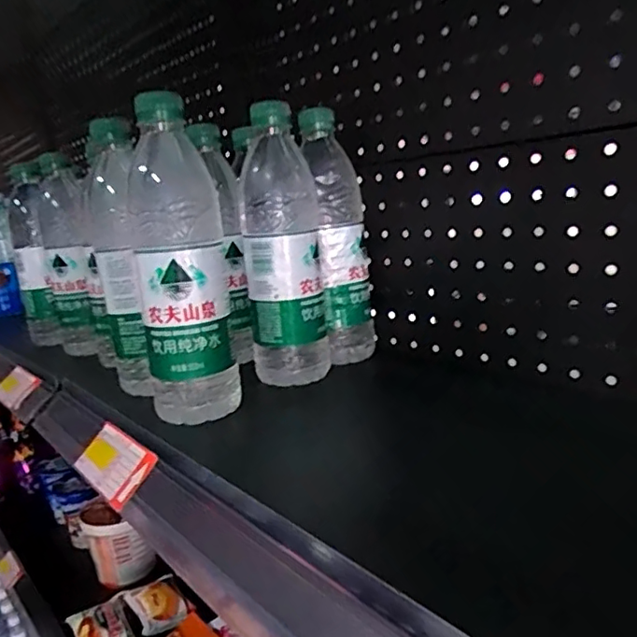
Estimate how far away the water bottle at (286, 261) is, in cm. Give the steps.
Edges: (268, 100), (296, 386)
True span: about 23.5 cm
Apparent span = sqrt((296 - 268)^2 + (386 - 100)^2) = 287 px
Focal length: about 570 px
Depth = focal length * true span / apparent span = 570 * 23.5 / 287 = 46.7 cm
